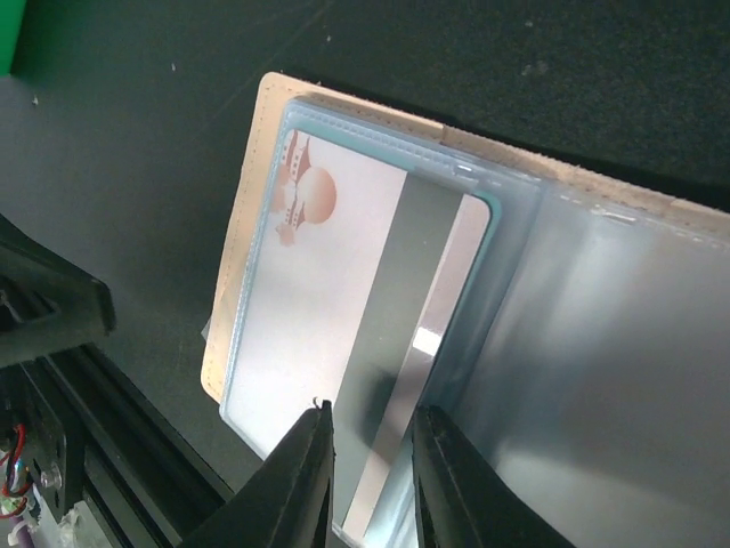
Which one is farther, camera-wise: the spot at pixel column 142, row 134 or the spot at pixel column 124, row 499? Answer in a sentence.
The more distant is the spot at pixel column 124, row 499.
Which one is farther, camera-wise: the spot at pixel column 195, row 504 or the spot at pixel column 559, row 340? Answer in a sentence.
The more distant is the spot at pixel column 195, row 504.
Which one is farther, camera-wise: the spot at pixel column 698, row 263 or the spot at pixel column 310, row 364? Answer in a sentence.
The more distant is the spot at pixel column 310, row 364.
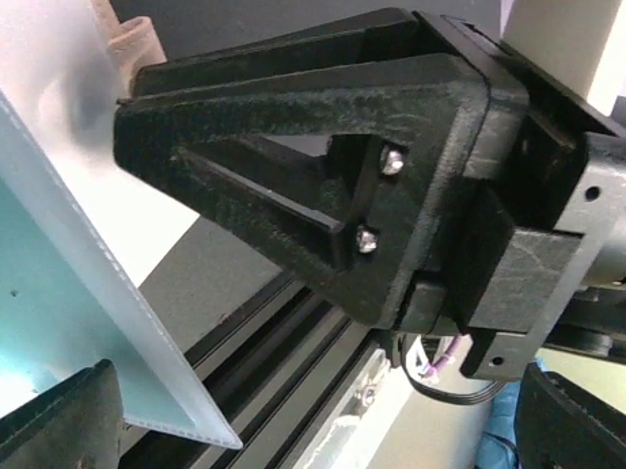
Which one is farther, camera-wise: the spot at pixel column 368, row 377 or the spot at pixel column 610, row 282? Answer in a sentence.
The more distant is the spot at pixel column 368, row 377.
Which one is farther, camera-wise: the spot at pixel column 561, row 438 or the spot at pixel column 215, row 359? Answer in a sentence.
The more distant is the spot at pixel column 215, row 359.
Which one is farther, camera-wise: the spot at pixel column 458, row 328 or the spot at pixel column 361, row 84? Answer in a sentence.
The more distant is the spot at pixel column 458, row 328.
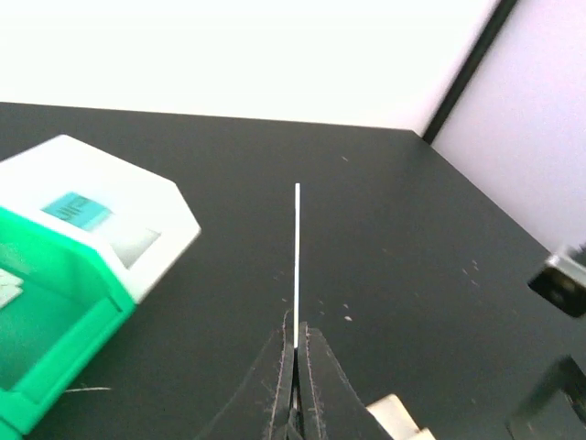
Which one is farther, camera-wise: the spot at pixel column 340, row 181 or the spot at pixel column 65, row 311? Answer in a sentence.
The more distant is the spot at pixel column 340, row 181.
Which one is farther, camera-wise: the spot at pixel column 66, row 318 or the spot at pixel column 337, row 137? Answer in a sentence.
The more distant is the spot at pixel column 337, row 137.
Which one is farther, camera-wise: the spot at pixel column 138, row 93 or the spot at pixel column 128, row 401? Answer in a sentence.
The more distant is the spot at pixel column 138, row 93.
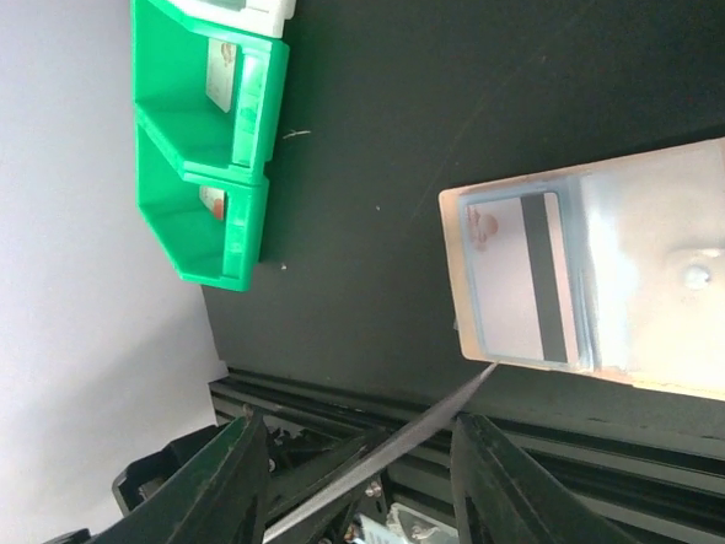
Which one is farther, camera-wise: the spot at pixel column 350, row 421 or the spot at pixel column 176, row 187? Answer in a sentence.
The more distant is the spot at pixel column 176, row 187.
Which one is farther, camera-wise: the spot at pixel column 396, row 70 or the spot at pixel column 701, row 386? Answer in a sentence.
The more distant is the spot at pixel column 396, row 70.
Which one is farther, camera-wise: the spot at pixel column 36, row 403 or the spot at pixel column 379, row 49? Answer in a sentence.
The more distant is the spot at pixel column 36, row 403.
